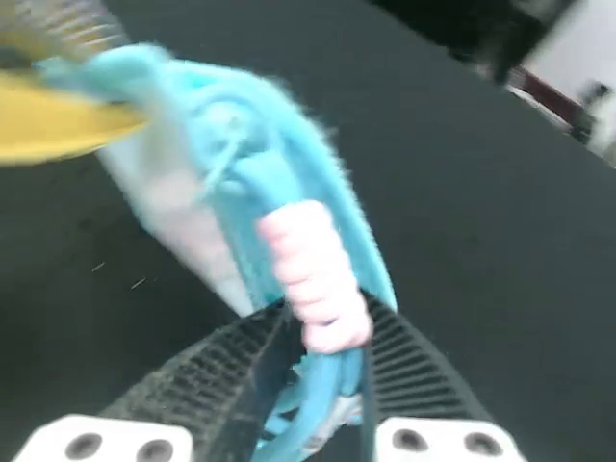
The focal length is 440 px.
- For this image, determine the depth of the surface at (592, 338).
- 332 mm.
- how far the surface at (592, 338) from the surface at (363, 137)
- 235 mm.
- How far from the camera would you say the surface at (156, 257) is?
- 284 mm.
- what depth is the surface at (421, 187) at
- 355 mm.
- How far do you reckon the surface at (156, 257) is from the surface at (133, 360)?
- 64 mm.
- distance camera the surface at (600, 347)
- 330 mm.
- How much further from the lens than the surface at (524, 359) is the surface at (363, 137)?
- 50 mm.
